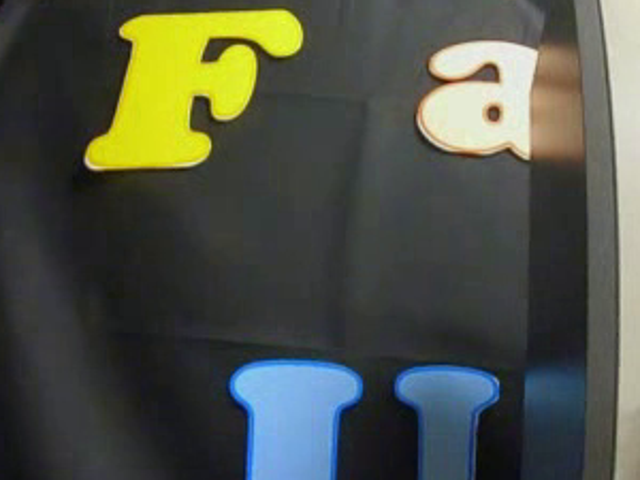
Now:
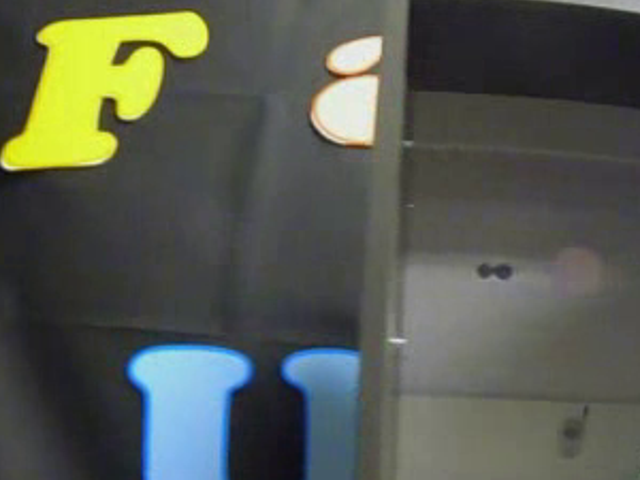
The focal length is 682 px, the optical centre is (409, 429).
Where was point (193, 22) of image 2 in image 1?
[286, 20]
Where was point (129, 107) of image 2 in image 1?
[223, 107]
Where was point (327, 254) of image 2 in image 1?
[440, 267]
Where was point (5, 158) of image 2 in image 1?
[89, 158]
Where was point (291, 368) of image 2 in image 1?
[403, 385]
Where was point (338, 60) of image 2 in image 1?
[441, 65]
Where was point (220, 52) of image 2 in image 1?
[316, 52]
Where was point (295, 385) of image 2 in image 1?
[408, 403]
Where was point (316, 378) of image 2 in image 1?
[431, 397]
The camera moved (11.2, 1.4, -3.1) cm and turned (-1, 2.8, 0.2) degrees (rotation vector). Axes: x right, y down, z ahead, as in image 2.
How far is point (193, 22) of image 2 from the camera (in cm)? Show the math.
Match in image 1: (286, 20)
Lens distortion: too large to triangulate
Depth ≈ 89.0 cm
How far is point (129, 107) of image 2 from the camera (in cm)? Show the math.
Match in image 1: (223, 107)
Lens distortion: too large to triangulate
Depth ≈ 87.6 cm
